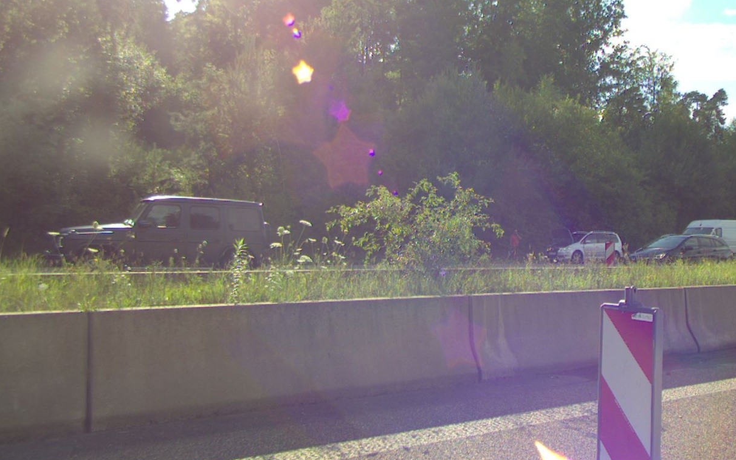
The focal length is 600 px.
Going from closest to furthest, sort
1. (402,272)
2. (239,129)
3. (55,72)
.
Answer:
(402,272)
(55,72)
(239,129)

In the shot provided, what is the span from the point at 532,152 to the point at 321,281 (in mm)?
27995

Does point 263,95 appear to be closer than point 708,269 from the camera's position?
No

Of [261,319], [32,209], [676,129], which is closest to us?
[261,319]

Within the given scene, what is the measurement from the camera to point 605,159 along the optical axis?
3368cm

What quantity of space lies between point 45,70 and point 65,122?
2.01 m

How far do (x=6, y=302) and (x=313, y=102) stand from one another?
2628 centimetres

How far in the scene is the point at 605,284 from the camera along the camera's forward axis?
7529 mm

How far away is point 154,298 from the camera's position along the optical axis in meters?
5.36

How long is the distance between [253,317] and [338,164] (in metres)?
25.4

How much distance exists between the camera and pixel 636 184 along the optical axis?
127 feet

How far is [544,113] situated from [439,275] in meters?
29.9

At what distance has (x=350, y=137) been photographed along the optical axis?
3023 centimetres

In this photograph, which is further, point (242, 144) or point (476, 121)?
point (476, 121)

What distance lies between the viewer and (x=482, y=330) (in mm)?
6242

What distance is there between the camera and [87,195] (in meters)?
26.0

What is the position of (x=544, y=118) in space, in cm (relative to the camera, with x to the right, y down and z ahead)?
(1039, -631, 3445)

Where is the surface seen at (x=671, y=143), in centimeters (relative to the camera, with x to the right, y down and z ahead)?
(2129, -583, 4027)

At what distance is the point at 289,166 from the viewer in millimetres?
30480

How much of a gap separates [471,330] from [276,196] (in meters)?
23.0

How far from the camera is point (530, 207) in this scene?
34217 mm

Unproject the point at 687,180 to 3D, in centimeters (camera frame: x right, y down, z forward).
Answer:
(2166, -323, 3888)

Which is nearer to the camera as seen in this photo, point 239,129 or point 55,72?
point 55,72
